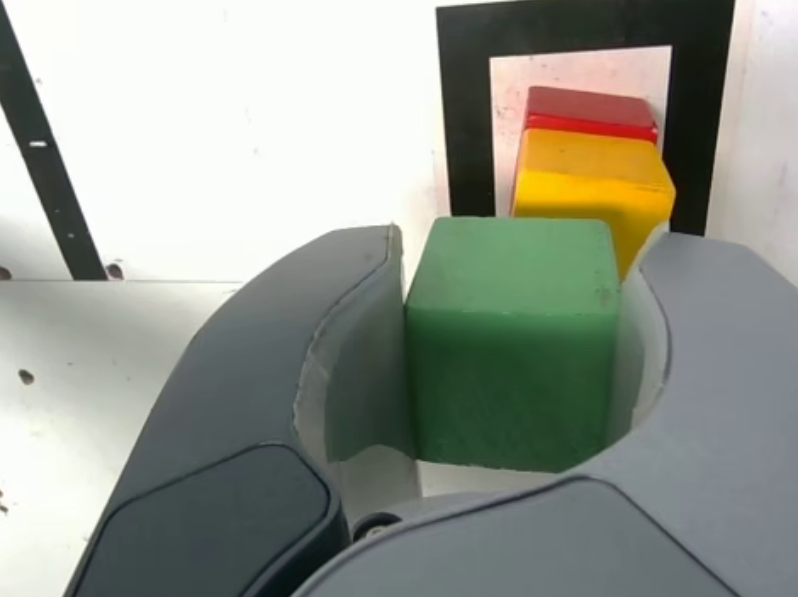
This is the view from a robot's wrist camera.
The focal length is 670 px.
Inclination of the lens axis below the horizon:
57°
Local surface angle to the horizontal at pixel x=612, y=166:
90°
